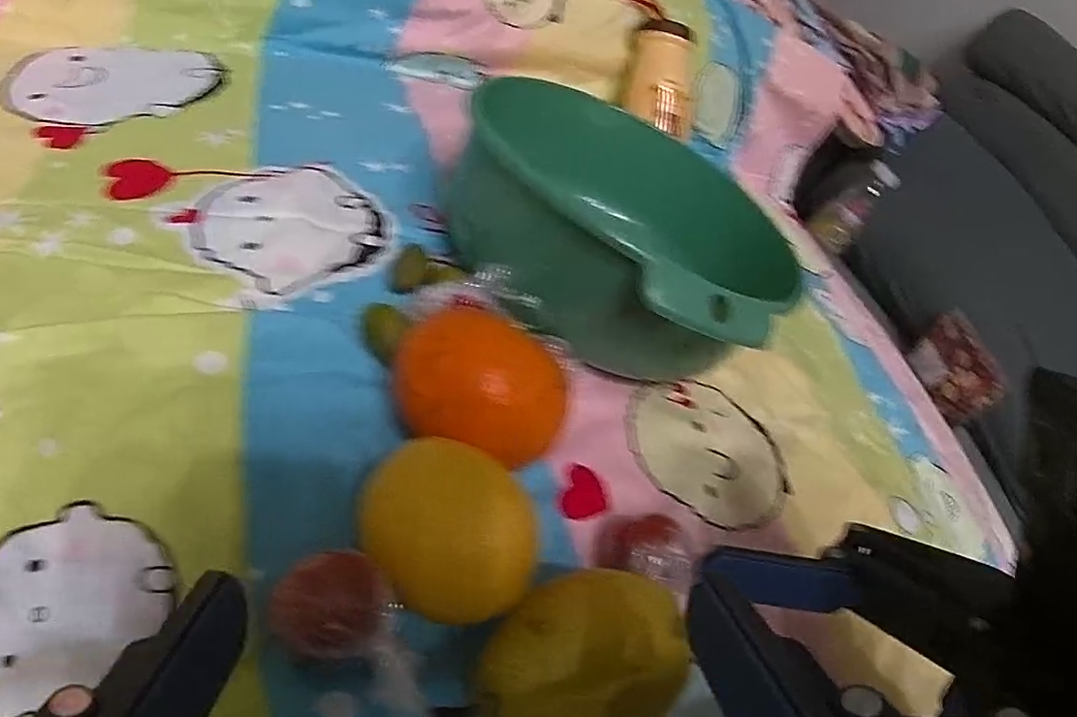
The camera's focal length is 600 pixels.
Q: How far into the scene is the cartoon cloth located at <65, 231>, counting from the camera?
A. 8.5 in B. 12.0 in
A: A
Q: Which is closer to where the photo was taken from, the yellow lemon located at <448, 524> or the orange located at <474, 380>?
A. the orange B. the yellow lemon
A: B
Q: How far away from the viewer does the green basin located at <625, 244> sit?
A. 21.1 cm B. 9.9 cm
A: A
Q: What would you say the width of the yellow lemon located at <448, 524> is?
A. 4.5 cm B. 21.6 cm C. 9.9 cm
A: A
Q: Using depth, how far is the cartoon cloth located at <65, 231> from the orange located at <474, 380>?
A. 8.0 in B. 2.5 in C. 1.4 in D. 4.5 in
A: A
